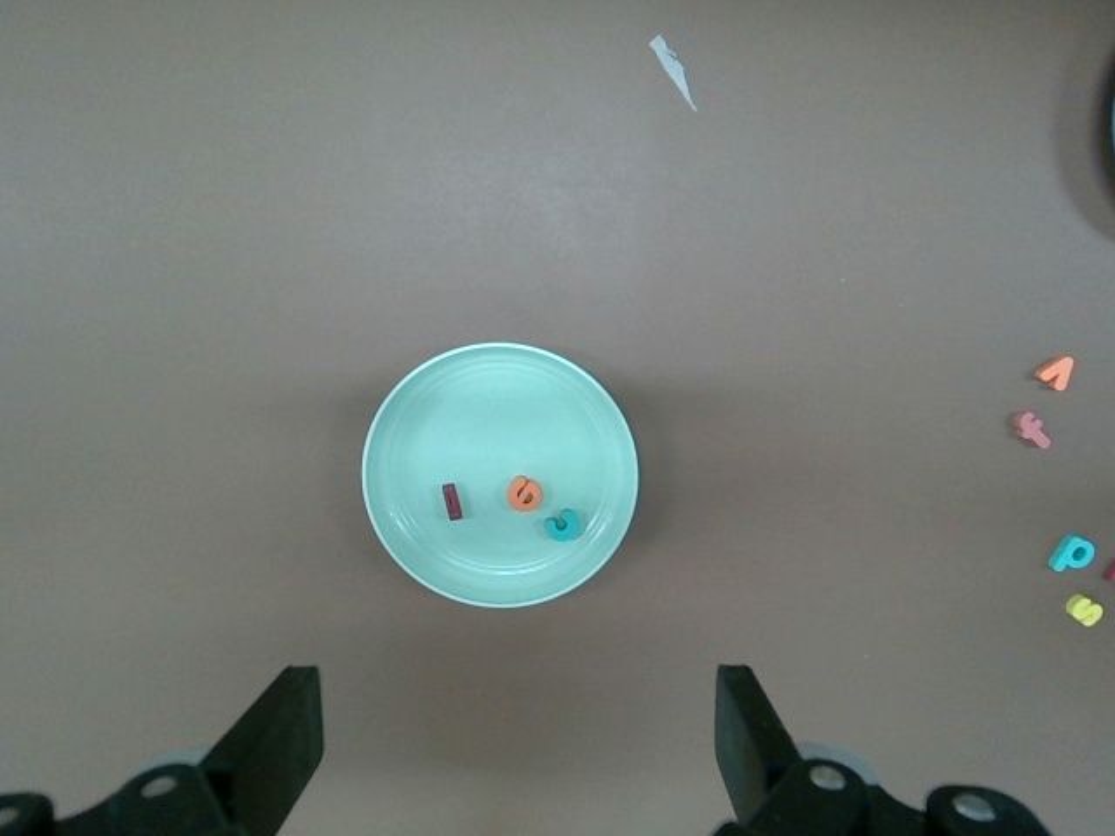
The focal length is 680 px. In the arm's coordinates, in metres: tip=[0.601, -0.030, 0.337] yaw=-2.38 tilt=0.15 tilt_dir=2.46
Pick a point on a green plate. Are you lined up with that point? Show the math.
Green plate: pixel (497, 408)
Where the gripper would land: (539, 401)
Gap right in the picture: about -0.030 m
Gap up in the picture: about -0.004 m
Picture right, in the arm's axes = (cos(yaw), sin(yaw)) = (cos(-2.38), sin(-2.38)) = (-0.724, -0.690)
Picture up, in the arm's axes = (-sin(yaw), cos(yaw)) = (0.690, -0.724)
Move = gap right * picture right + gap up * picture up = -0.030 * (-0.724, -0.690) + (-0.004) * (0.690, -0.724) = (0.019, 0.024) m
Target = tip + move = (0.601, -0.030) + (0.019, 0.024) = (0.620, -0.006) m
Distance to move = sqrt(0.019^2 + 0.024^2) = 0.031 m
Lined up (within 0.02 m)? 0.031 >= 0.02, so no
